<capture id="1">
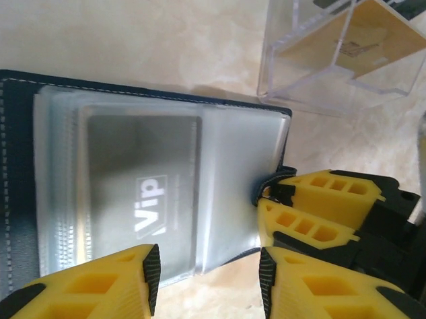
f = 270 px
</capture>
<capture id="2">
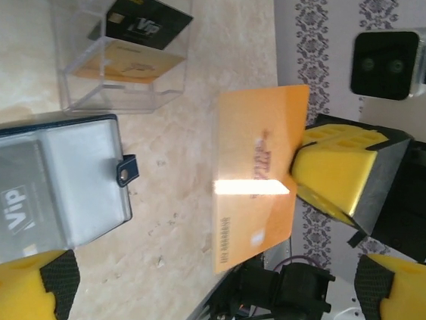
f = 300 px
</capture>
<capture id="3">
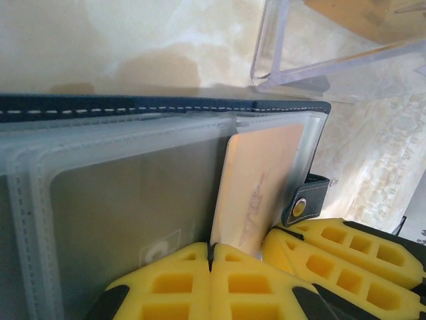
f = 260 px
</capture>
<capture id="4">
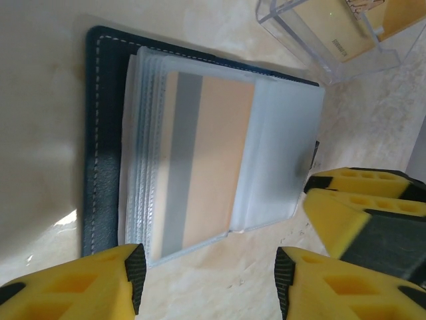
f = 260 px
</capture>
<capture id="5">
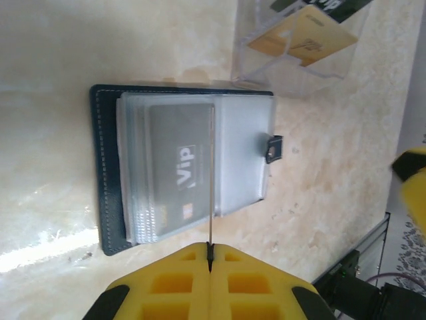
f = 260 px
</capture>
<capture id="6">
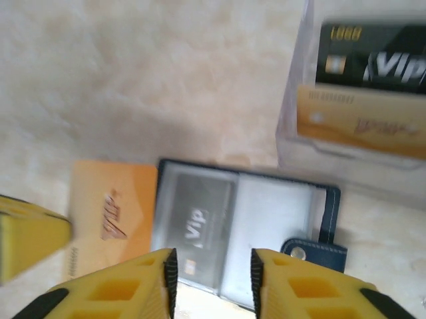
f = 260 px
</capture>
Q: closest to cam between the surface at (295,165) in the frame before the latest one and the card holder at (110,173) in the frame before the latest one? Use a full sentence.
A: In the depth comparison of the surface at (295,165) in the frame before the latest one and the card holder at (110,173) in the frame before the latest one, the closer one is the card holder at (110,173) in the frame before the latest one.
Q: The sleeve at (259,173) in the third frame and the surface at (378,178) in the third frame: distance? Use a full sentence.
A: Measured point to point, the sleeve at (259,173) in the third frame and the surface at (378,178) in the third frame are 23.6 centimeters apart.
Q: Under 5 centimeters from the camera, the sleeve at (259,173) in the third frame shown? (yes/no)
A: No
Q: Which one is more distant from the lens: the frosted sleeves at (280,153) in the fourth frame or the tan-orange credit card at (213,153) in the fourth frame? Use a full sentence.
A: From the camera's viewpoint, the farther of the frosted sleeves at (280,153) in the fourth frame and the tan-orange credit card at (213,153) in the fourth frame is the frosted sleeves.
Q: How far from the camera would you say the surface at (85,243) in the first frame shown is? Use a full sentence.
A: The picture puts the surface at (85,243) in the first frame shown at a depth of 10.9 centimeters.
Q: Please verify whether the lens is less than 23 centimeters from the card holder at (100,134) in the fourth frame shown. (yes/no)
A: Yes
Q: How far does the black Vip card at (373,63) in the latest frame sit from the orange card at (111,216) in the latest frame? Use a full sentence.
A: The vector from the orange card at (111,216) in the latest frame to the black Vip card at (373,63) in the latest frame has a length of 18.5 centimeters.
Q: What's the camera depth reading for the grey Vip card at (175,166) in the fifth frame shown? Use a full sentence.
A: The camera depth at the grey Vip card at (175,166) in the fifth frame shown is 17.3 centimeters.
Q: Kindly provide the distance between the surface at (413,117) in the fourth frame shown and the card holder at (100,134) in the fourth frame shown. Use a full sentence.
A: The segment joining the surface at (413,117) in the fourth frame shown and the card holder at (100,134) in the fourth frame shown has a length of 53.3 centimeters.
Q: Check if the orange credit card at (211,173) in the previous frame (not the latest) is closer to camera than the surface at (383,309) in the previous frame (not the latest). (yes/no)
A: Yes
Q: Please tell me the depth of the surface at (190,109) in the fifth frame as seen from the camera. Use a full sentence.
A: The surface at (190,109) in the fifth frame has a depth from the camera of 17.4 centimeters.
